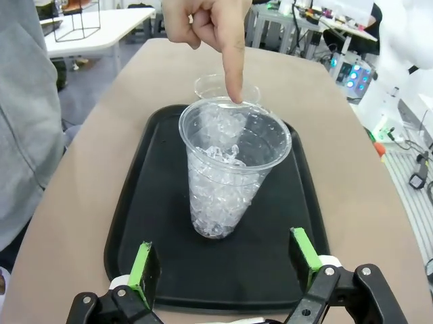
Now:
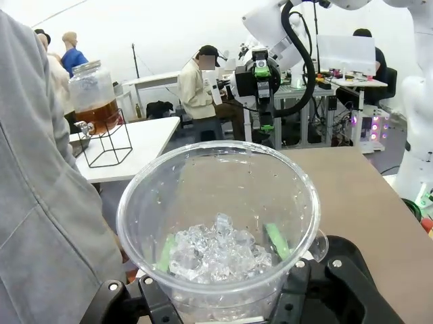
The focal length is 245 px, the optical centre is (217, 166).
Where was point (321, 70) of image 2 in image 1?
[313, 7]
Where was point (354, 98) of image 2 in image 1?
[340, 42]
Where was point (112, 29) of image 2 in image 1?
out of view
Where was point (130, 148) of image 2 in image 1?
[98, 27]
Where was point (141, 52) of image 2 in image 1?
out of view
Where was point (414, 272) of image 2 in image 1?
[356, 179]
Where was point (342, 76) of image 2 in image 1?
[332, 17]
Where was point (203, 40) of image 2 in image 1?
out of view
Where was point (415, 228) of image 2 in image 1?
[365, 143]
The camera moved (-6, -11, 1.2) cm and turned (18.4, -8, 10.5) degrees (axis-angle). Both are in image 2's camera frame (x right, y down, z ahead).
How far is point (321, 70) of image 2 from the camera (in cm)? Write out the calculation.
In image 1: (313, 7)
Lens distortion: too large to triangulate
Depth ≈ 217.0 cm
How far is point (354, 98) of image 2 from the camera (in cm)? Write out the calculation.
In image 1: (340, 42)
Lens distortion: too large to triangulate
Depth ≈ 218.8 cm
